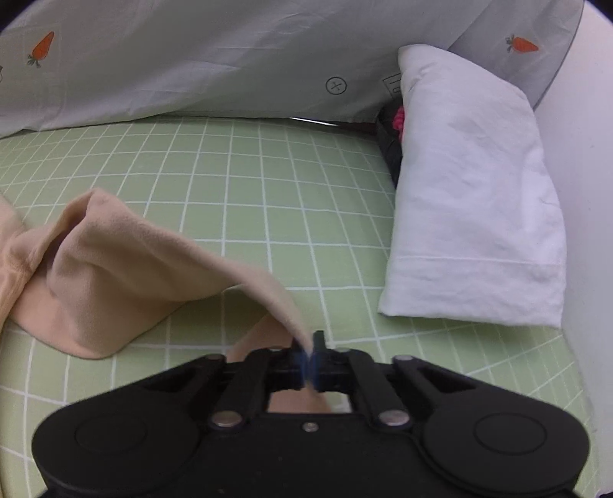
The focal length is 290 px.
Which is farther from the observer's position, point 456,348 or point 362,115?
point 362,115

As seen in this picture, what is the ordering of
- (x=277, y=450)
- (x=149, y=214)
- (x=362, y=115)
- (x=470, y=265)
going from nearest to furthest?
(x=277, y=450) < (x=470, y=265) < (x=149, y=214) < (x=362, y=115)

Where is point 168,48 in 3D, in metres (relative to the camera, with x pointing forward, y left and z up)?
(0.242, 0.180, 0.272)

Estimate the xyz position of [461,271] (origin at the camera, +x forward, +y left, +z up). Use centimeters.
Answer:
(20.1, -11.6, -0.4)

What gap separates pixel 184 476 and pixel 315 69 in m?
0.399

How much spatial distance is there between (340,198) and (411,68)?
0.181 m

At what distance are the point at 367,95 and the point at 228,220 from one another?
0.278 meters

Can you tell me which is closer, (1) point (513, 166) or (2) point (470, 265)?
(2) point (470, 265)

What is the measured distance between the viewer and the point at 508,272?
0.199m

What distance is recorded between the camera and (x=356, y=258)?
0.857 feet

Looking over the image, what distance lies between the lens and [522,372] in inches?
9.09

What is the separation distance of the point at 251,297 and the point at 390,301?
10.6cm

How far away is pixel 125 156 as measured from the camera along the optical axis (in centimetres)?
26.7

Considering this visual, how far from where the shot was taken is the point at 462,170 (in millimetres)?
211

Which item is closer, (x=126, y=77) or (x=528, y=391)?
(x=528, y=391)

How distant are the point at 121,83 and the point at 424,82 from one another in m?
0.385

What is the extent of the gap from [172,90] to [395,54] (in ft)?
0.989

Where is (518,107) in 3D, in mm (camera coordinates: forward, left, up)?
(256, -267, 207)

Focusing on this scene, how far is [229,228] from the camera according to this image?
24.3 centimetres

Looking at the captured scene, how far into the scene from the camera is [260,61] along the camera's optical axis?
28.1 centimetres

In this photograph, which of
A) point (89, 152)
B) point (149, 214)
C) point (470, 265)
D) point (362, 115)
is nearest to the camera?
point (470, 265)

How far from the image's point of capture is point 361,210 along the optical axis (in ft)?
1.016

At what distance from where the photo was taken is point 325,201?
0.987ft
